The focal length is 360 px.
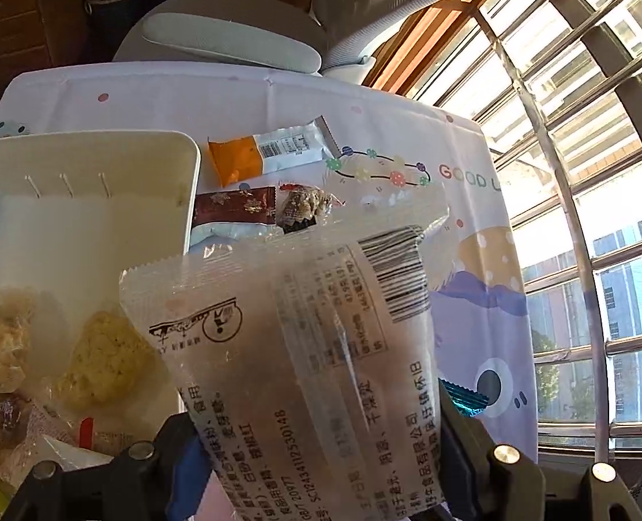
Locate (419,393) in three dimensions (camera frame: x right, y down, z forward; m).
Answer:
(0.025, 0.034, 0.084)

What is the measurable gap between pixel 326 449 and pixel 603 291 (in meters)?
0.495

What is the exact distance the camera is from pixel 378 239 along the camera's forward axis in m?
0.092

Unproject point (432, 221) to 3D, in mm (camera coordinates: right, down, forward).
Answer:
(32, -11, 98)

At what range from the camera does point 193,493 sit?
0.074 metres

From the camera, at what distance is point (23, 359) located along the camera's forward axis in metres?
0.194

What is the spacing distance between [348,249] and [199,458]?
2.74 inches

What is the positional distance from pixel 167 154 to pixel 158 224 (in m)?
0.071

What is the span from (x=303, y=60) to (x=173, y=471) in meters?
0.456

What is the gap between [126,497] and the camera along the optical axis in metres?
0.056

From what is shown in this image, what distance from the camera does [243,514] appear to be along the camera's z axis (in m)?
0.085

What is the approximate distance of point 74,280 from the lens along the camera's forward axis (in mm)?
246

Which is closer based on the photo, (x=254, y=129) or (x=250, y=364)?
(x=250, y=364)

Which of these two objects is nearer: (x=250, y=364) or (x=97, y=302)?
(x=250, y=364)

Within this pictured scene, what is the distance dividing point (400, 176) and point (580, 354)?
0.364 m

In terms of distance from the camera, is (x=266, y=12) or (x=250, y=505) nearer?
(x=250, y=505)

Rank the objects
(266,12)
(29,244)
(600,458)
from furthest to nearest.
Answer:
(266,12)
(600,458)
(29,244)

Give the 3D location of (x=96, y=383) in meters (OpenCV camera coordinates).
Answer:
(-0.161, 0.084, 0.206)

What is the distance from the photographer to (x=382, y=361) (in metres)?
0.083

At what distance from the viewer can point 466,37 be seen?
0.633 metres

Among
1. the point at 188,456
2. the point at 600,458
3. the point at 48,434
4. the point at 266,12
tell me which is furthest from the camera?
the point at 266,12

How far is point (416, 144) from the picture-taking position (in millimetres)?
421

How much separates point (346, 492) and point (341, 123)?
38.0cm
